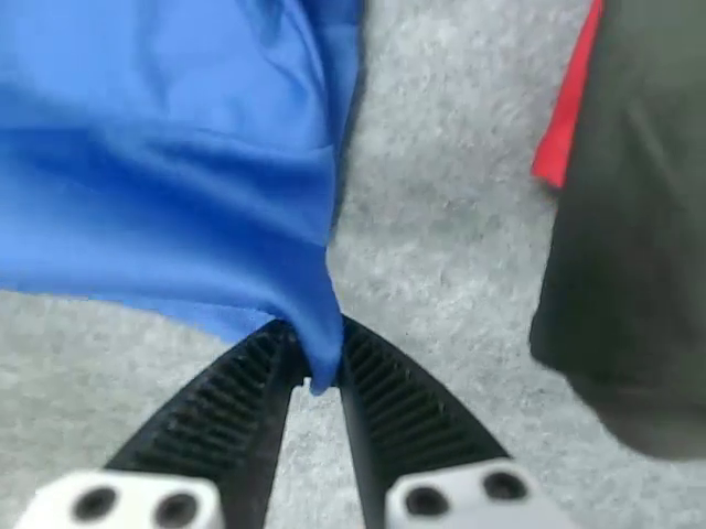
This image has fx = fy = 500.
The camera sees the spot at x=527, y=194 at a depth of 0.15 m.
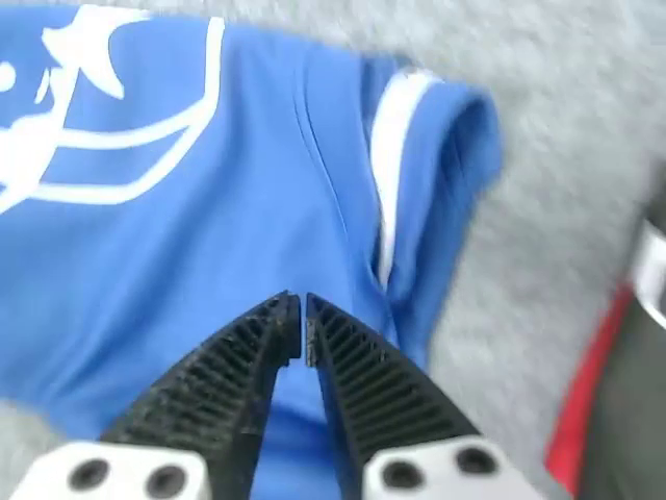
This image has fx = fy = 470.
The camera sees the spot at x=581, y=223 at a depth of 0.18 m.
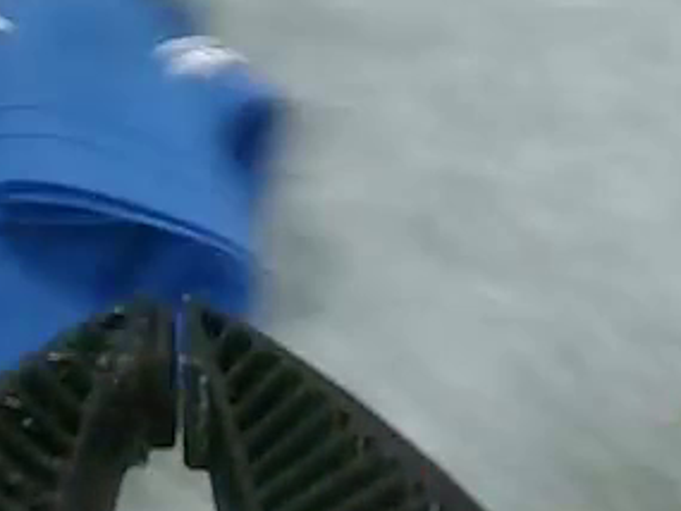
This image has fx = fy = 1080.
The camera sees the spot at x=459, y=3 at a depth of 0.29 m.
